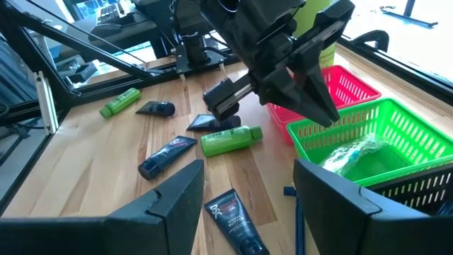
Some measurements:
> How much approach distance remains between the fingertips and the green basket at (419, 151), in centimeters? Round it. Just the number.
15
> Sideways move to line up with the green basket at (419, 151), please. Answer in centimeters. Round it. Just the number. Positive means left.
-22
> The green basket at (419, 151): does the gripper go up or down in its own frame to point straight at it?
down
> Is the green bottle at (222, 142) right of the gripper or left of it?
left
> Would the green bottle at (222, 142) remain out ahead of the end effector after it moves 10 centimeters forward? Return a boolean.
True
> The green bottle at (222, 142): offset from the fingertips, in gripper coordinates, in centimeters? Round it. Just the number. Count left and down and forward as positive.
[2, 9, 23]
